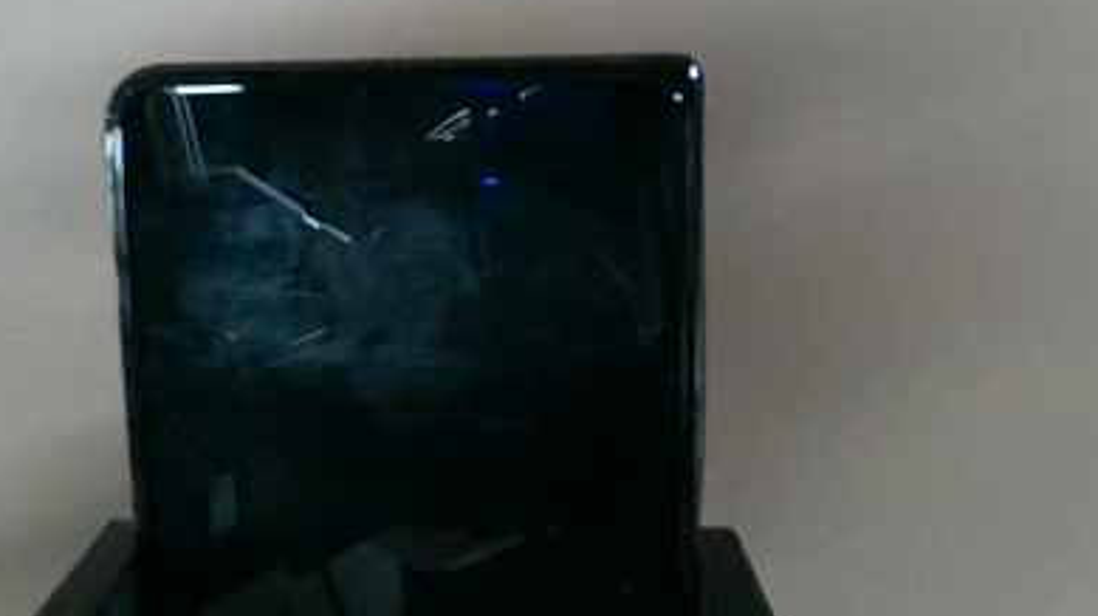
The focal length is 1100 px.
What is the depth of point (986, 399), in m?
0.241
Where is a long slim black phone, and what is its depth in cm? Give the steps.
Location: (413, 275)
Endpoints: (132, 442), (699, 435)
Apparent span = √((699 - 132)² + (442 - 435)²) = 567 px
Physical span ≈ 7.5 cm
Distance = focal length × physical span / apparent span = 1100 × 7.5 / 567 = 14.6 cm
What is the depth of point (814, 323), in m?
0.230
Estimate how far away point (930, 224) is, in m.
0.230
